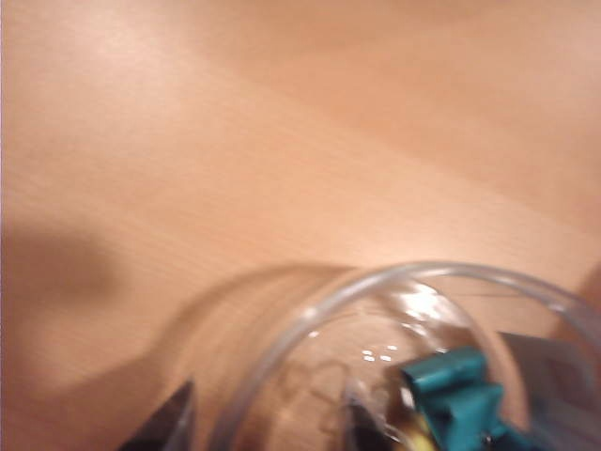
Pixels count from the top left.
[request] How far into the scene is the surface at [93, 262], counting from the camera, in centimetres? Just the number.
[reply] 14.1
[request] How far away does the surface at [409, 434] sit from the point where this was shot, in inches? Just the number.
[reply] 5.3
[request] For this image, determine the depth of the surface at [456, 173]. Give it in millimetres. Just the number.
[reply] 162
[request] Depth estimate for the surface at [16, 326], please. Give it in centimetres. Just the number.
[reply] 13.5
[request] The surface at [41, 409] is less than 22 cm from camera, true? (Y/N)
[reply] Y.
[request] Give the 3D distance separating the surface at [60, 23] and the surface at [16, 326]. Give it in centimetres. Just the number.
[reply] 10.4
